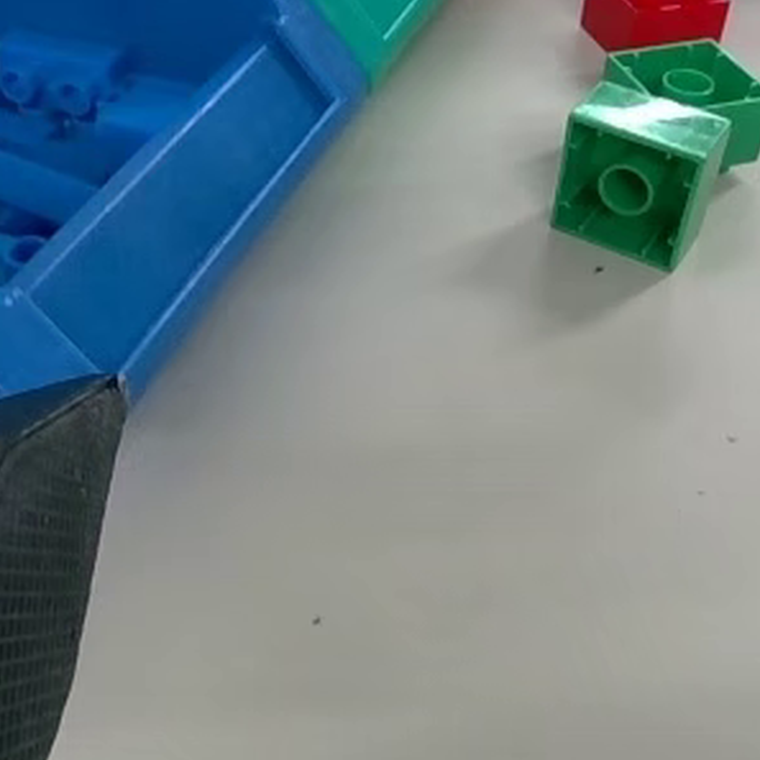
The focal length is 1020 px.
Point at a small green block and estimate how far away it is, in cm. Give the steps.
Position in the image: (643, 154)
Endpoints: (610, 248), (660, 98)
Size in pixels = sqrt((660 - 610)**2 + (248 - 98)**2) = 158 px
Real size ~ 3.6 cm
Distance from the camera = focal length * real size / size in pixels = 1020 * 3.6 / 158 = 23.2 cm
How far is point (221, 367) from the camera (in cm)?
21.1
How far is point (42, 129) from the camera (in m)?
0.233
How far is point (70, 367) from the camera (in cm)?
15.5
